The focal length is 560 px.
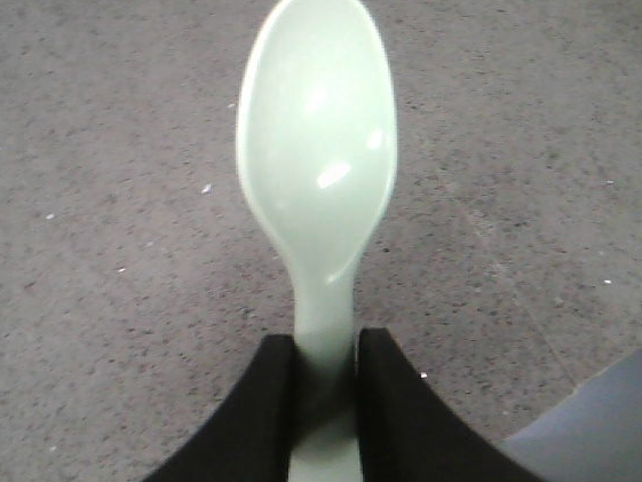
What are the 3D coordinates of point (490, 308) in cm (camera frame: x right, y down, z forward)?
(11.7, 4.7, 39.2)

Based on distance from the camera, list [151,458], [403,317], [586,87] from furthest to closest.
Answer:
[586,87] → [403,317] → [151,458]

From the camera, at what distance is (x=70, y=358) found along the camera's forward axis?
37.3cm

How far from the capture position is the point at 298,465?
112 mm

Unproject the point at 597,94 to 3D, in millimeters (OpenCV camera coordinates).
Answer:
(223, -118, 456)

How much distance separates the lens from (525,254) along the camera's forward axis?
406mm

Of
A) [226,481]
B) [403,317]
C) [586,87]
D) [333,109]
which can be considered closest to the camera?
[226,481]

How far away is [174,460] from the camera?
0.074 meters

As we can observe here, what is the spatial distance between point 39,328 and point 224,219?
0.463 feet

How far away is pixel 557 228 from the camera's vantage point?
414 mm

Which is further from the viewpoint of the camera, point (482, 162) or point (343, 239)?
point (482, 162)

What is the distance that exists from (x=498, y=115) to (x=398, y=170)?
0.309 feet

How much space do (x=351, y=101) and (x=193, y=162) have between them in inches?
12.94

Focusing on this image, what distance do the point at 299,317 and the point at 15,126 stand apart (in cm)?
40.3

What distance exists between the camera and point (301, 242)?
0.117 m

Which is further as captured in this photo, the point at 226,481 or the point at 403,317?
the point at 403,317

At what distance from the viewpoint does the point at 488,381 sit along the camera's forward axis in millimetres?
376

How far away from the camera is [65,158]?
42.6 cm

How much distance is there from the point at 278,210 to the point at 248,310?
27.9cm

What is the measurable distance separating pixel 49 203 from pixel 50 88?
0.328ft

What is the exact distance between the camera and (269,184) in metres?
0.116

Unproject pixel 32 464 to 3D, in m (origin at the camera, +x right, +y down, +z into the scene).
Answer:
(-0.175, 0.135, 0.350)

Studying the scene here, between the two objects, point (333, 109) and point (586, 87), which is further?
point (586, 87)
